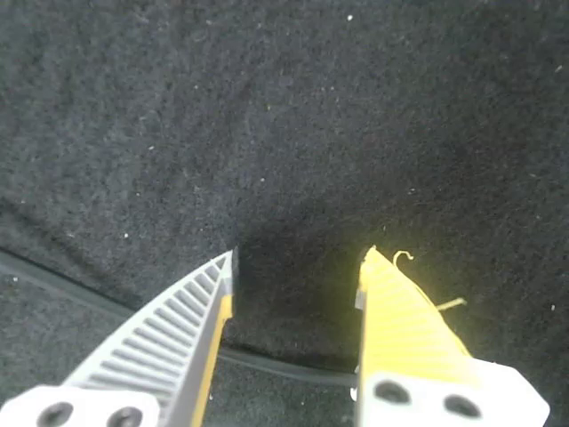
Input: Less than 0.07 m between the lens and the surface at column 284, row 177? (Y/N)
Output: N
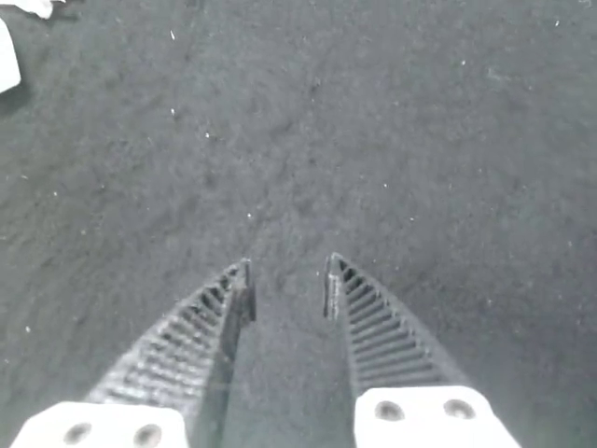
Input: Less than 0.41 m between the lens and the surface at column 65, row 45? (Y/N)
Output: Y
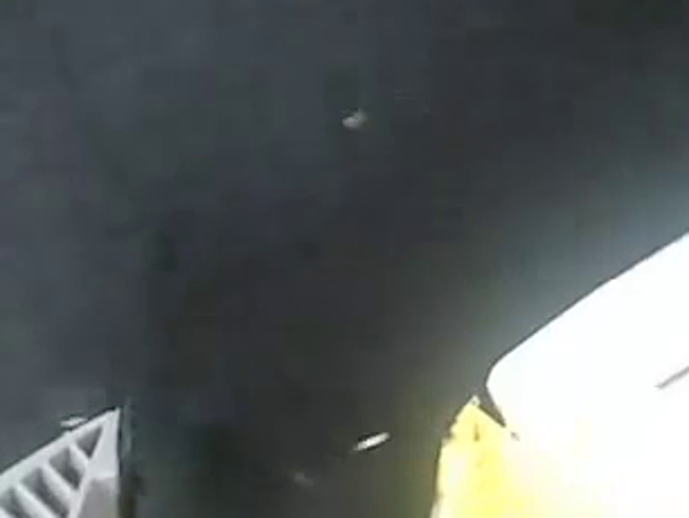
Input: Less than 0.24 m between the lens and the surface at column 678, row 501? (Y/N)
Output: Y
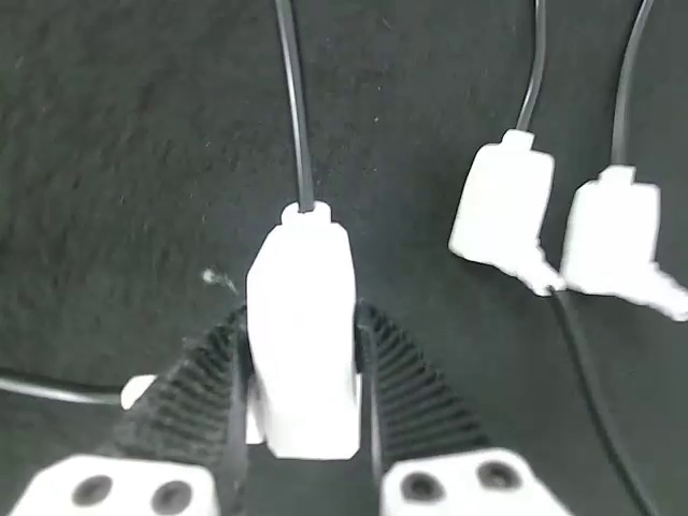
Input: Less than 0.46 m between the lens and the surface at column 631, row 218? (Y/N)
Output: Y
